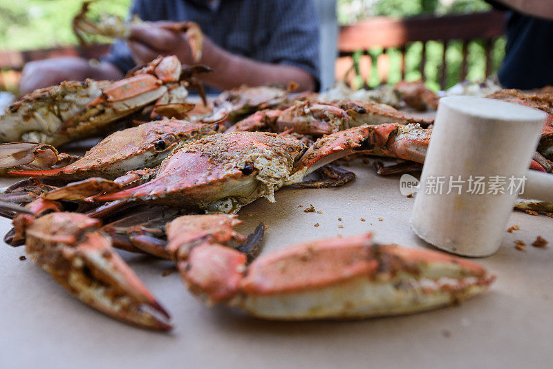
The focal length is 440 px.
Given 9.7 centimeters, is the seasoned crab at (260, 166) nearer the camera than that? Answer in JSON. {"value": false}
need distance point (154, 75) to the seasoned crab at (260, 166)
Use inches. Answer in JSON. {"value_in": 5.4}
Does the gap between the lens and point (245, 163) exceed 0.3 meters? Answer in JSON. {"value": false}
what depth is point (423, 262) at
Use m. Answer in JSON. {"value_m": 0.161}
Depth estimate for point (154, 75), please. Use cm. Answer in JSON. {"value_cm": 30.2}
